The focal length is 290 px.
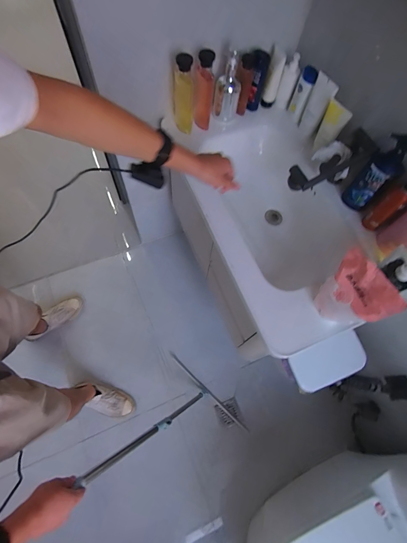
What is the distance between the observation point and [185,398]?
1441mm

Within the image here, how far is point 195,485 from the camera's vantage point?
4.635 ft

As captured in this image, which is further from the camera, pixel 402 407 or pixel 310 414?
pixel 310 414

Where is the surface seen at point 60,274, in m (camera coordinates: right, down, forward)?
(-0.806, 0.013, 1.620)

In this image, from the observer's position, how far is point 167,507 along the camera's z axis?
1.413 metres

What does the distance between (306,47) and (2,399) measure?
3.811ft

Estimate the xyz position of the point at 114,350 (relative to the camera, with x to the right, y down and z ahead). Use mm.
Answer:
(-479, 421, 1575)

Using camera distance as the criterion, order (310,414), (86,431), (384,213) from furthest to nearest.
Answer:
(310,414)
(86,431)
(384,213)

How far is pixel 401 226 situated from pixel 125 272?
1370 mm

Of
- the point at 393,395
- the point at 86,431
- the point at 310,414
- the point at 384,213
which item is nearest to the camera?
the point at 384,213

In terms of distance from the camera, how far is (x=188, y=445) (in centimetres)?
146.1

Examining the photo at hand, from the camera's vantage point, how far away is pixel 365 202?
31.57 inches

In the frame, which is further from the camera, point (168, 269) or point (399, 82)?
point (168, 269)

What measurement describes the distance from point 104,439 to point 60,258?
3.139 ft

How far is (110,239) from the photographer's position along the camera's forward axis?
65.94 inches

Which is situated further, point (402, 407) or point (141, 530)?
point (141, 530)

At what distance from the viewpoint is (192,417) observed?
4.772ft

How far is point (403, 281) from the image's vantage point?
23.20 inches

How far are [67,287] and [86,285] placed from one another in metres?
0.097

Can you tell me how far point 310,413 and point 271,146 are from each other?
1.353 m

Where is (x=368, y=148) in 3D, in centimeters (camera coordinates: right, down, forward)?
(41.4, -30.8, 71.4)

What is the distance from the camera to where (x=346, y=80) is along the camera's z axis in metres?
0.843

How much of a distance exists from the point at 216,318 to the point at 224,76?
3.947 ft
